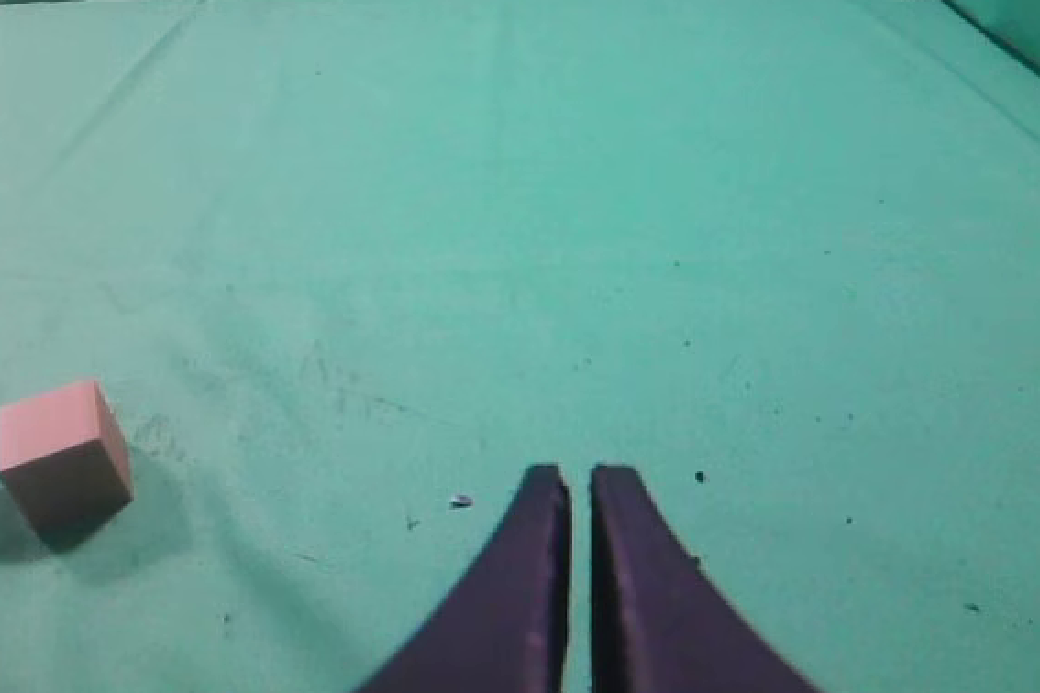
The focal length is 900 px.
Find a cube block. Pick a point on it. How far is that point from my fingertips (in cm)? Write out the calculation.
Where the fingertips would meet: pixel (573, 465), depth ≈ 12.1 cm
Cube block: pixel (61, 457), depth ≈ 28.2 cm
Forward = object depth - fingertip depth = 28.2 - 12.1 = 16.1 cm
Right of the fingertips ≈ -16.1 cm
Down from the fingertips ≈ 3.1 cm
Straight-line distance = √(forward² + right² + down²) = √(16.1² + (-16.1)² + 3.1²) = 23.0 cm
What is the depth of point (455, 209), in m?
0.435
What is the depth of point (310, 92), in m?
0.544
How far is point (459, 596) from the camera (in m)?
0.083
